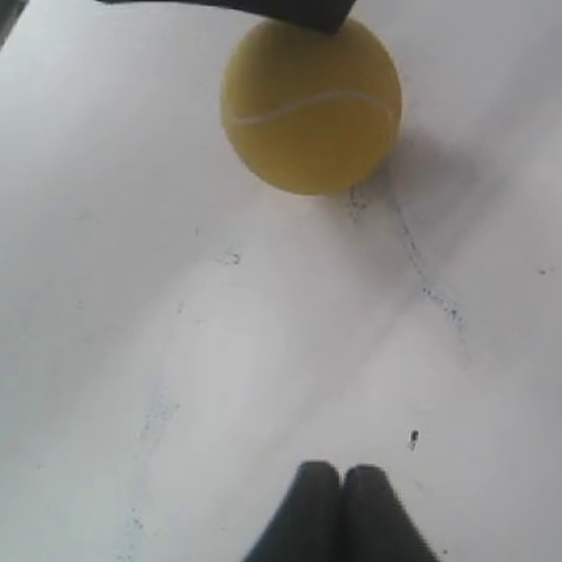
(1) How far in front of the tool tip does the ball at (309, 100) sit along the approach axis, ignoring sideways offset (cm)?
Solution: approx. 13.3cm
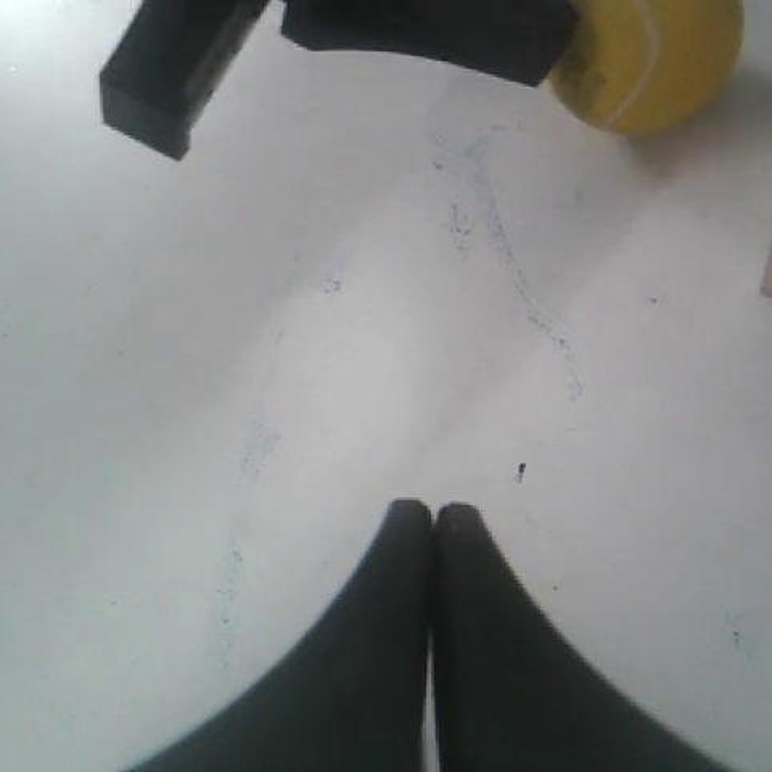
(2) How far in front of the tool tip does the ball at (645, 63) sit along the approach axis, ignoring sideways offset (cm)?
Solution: approx. 13.5cm
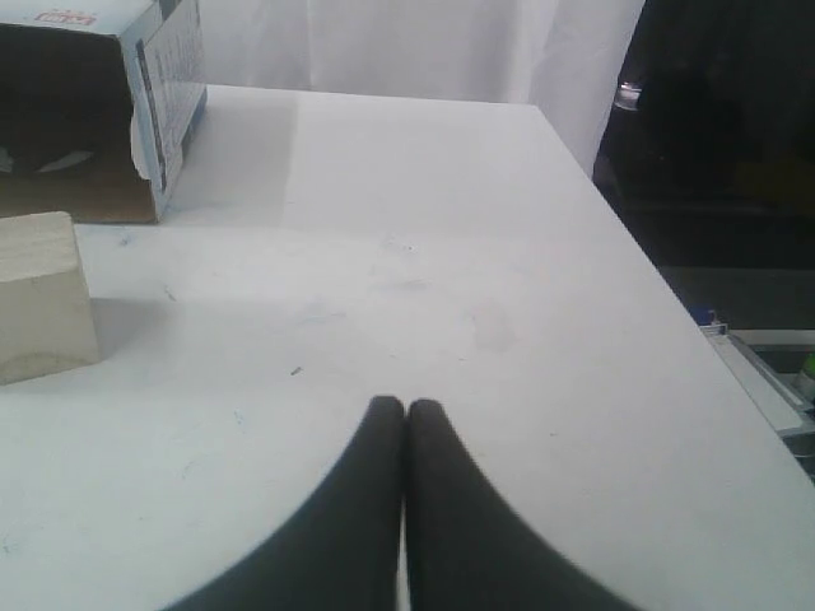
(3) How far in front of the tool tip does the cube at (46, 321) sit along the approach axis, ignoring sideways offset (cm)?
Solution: approx. 18.8cm
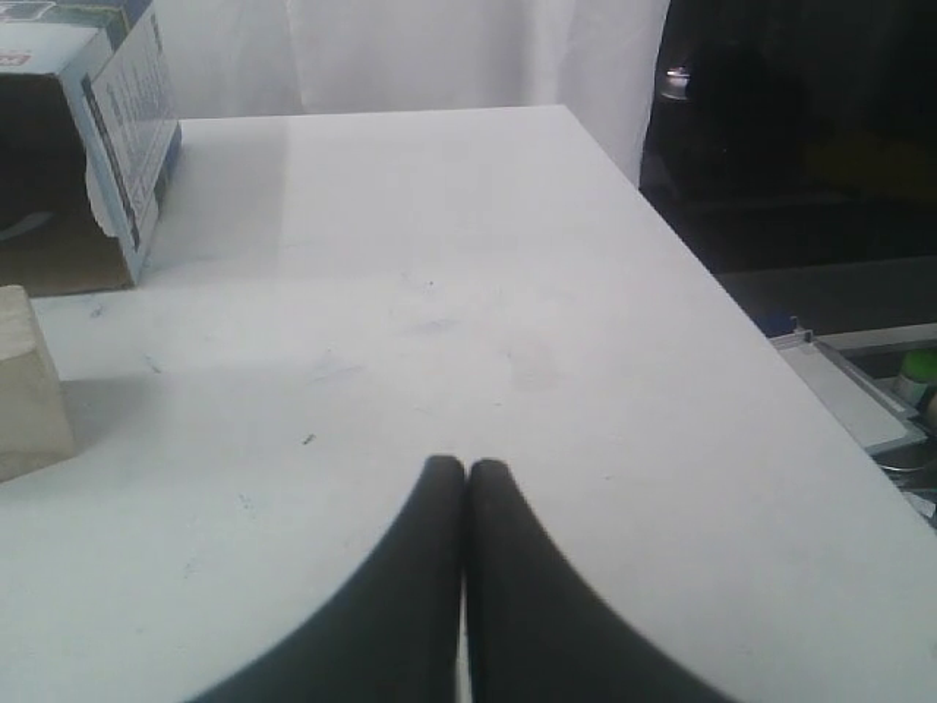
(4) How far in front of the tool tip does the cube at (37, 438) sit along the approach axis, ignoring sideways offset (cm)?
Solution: approx. 18.4cm
